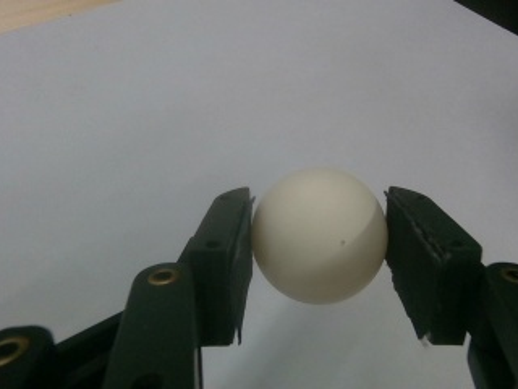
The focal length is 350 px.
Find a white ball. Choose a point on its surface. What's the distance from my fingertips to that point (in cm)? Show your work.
Where the fingertips would meet: at (316, 214), depth ≈ 11.2 cm
White ball: at (319, 227), depth ≈ 8.4 cm
Ahead = object depth - fingertip depth = 8.4 - 11.2 = -2.8 cm
Right of the fingertips ≈ -0.2 cm
Down from the fingertips ≈ 0.1 cm
Distance = sqrt(ahead^2 + right^2 + down^2) = sqrt((-2.8)^2 + (-0.2)^2 + 0.1^2) = 2.8 cm
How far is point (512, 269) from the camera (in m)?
0.069
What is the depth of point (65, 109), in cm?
23.1
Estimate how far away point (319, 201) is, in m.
0.086
